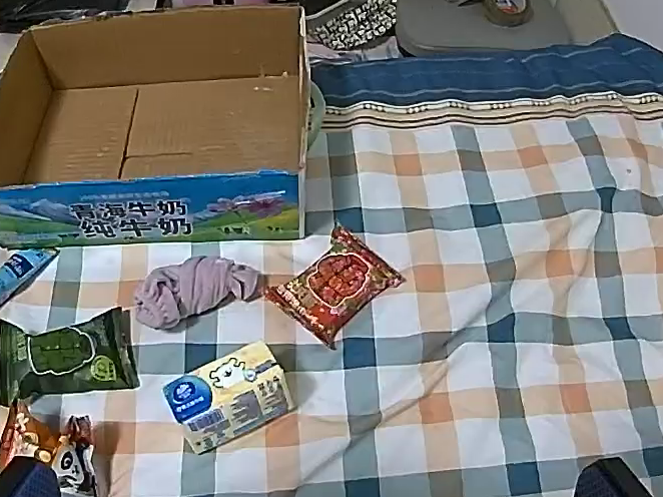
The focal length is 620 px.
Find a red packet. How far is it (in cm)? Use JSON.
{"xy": [335, 286], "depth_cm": 59.8}
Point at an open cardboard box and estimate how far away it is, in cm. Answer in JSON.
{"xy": [140, 124], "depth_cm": 71.7}
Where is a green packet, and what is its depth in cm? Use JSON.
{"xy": [68, 355], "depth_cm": 56.4}
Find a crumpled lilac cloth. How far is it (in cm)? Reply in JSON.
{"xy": [192, 286], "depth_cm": 59.8}
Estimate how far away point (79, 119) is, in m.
0.72
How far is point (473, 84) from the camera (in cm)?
74.5
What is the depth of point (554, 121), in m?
0.70
